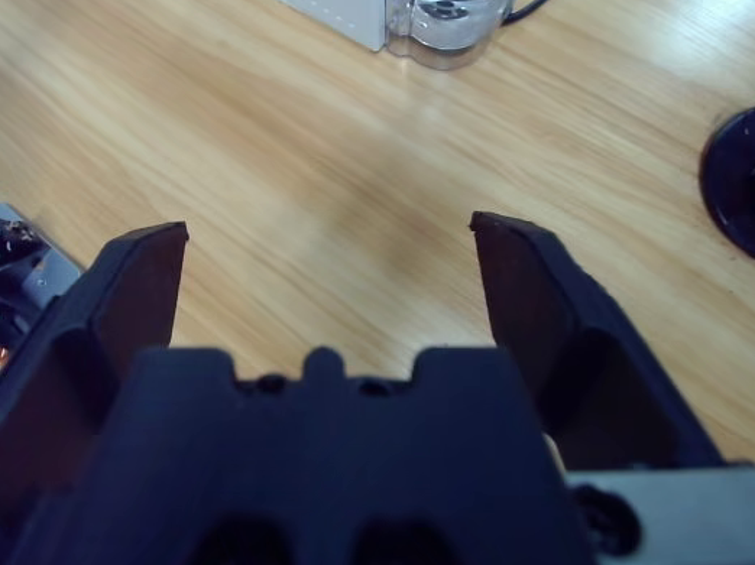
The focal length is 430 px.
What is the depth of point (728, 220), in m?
0.268
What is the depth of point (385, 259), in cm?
30.4
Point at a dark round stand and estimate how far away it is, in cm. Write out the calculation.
Position in the image: (735, 175)
Edges: (736, 116), (736, 243)
Size in the image = 243 - 116 = 127 px
Physical size ≈ 8.5 cm
Depth = focal length * physical size / size in the image = 430 * 8.5 / 127 = 28.8 cm
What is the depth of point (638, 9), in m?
0.307
